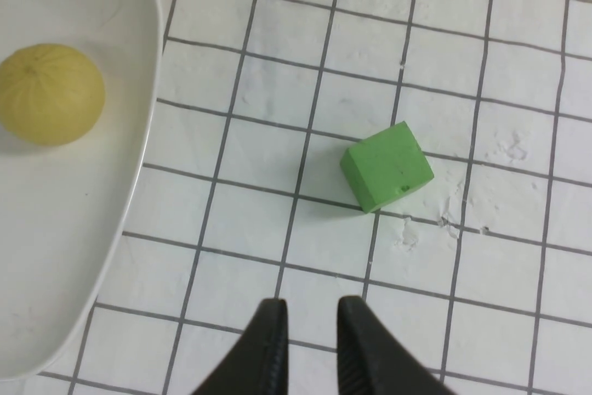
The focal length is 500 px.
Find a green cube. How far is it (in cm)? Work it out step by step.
Pixel: (385, 166)
Edges: (370, 137), (400, 197)
Span in pixels = √((400 − 370)² + (197 − 137)²) = 67 px
True span ≈ 3.4 cm
Depth = focal length × true span / span in pixels = 500 × 3.4 / 67 = 25.4 cm
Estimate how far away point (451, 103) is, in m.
0.300
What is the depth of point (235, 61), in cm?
30.3
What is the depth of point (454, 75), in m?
0.304
